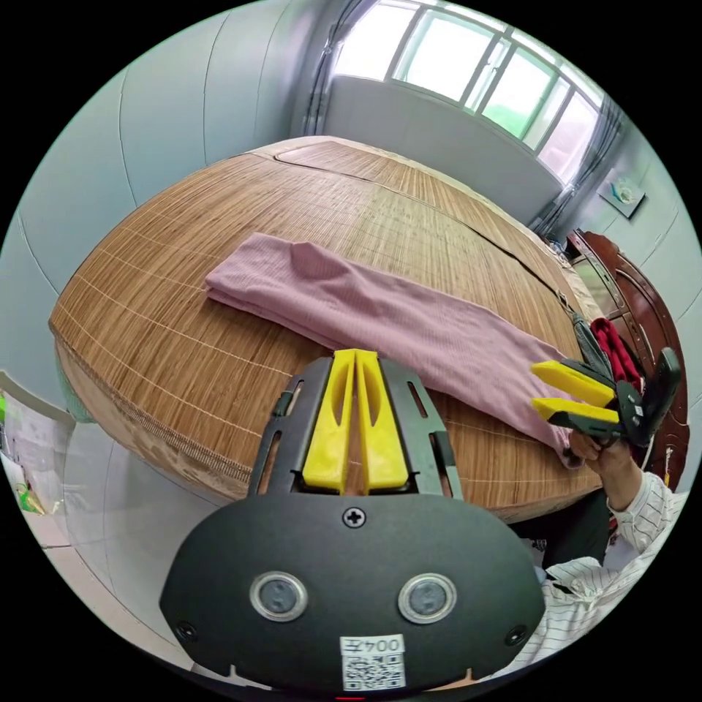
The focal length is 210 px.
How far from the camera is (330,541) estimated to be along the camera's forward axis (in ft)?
0.132

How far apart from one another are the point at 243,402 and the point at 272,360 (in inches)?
2.15

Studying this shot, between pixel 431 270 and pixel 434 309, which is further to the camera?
pixel 431 270

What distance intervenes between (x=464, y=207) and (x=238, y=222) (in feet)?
3.079

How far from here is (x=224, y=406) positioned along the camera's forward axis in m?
0.181

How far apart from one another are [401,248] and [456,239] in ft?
0.815

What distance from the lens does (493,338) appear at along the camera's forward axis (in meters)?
0.305

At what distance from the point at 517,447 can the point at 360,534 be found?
337 millimetres

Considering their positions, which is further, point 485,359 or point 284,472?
point 485,359

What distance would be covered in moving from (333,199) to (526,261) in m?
0.826

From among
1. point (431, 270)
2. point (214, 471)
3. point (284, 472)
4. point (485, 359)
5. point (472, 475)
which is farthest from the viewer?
point (431, 270)

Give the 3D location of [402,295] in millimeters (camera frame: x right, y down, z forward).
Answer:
(74, -93, 295)

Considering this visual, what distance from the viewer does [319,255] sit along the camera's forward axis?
0.263 m

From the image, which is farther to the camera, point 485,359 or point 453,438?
point 485,359

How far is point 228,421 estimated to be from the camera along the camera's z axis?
176 millimetres

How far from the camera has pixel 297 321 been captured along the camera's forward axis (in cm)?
23.0

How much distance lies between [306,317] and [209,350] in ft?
0.392

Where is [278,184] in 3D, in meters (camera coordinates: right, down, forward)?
(-0.195, -0.457, 0.411)

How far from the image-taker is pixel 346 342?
23.4cm

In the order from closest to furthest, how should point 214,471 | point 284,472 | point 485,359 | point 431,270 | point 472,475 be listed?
1. point 284,472
2. point 214,471
3. point 472,475
4. point 485,359
5. point 431,270

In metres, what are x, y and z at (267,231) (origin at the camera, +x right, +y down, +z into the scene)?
(-0.154, -0.227, 0.313)

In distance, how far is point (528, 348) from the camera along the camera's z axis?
327 millimetres

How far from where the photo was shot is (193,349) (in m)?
0.196
